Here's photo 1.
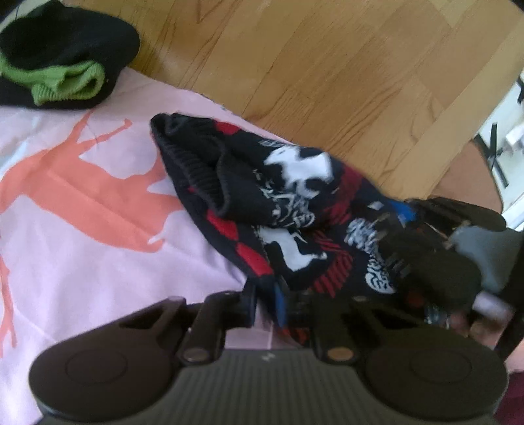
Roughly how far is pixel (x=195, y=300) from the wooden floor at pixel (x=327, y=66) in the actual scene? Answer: Around 0.323m, point to point.
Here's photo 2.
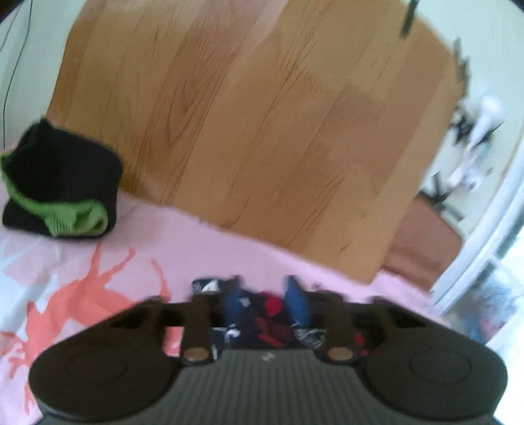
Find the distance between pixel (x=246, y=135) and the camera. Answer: The camera is 0.375m from pixel (x=246, y=135).
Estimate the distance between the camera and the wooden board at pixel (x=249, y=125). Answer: 0.366m from the camera.
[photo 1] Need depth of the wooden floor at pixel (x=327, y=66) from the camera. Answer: Estimated at 0.274m.
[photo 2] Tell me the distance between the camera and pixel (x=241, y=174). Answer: Roughly 0.407m.
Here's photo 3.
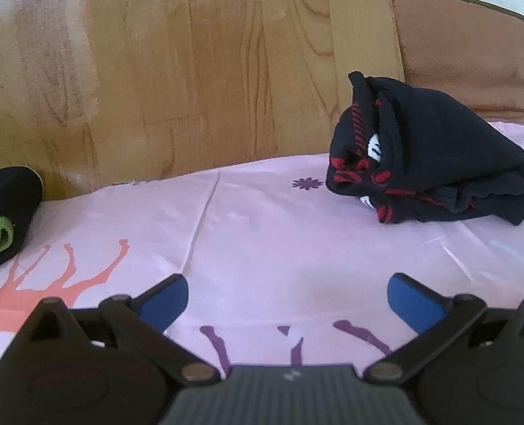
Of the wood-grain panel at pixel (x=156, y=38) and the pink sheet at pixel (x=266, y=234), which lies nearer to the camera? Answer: The nearer one is the pink sheet.
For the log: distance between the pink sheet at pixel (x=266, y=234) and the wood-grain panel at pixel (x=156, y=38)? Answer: ~0.292m
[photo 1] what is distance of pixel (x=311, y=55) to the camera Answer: It's roughly 0.266m from the lens.
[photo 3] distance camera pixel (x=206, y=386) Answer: 0.060m, roughly.
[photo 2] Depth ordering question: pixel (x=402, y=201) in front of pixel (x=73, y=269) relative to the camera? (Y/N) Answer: N.
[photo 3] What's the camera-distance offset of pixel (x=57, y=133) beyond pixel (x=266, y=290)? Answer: Roughly 0.180m farther from the camera.
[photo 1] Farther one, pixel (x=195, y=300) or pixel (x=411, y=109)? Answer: The farther one is pixel (x=411, y=109).
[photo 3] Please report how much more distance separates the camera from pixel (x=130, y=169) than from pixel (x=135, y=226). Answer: The gap is 0.116m.
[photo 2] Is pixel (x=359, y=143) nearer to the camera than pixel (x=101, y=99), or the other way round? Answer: pixel (x=101, y=99)
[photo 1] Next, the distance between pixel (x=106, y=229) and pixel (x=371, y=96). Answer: Somewhere around 0.360m.
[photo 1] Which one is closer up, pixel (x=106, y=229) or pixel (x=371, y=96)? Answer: Pixel (x=106, y=229) is the nearer one.
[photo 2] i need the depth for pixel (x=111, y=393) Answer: 0.039m from the camera.
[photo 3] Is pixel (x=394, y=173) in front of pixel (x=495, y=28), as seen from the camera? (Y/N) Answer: Y.
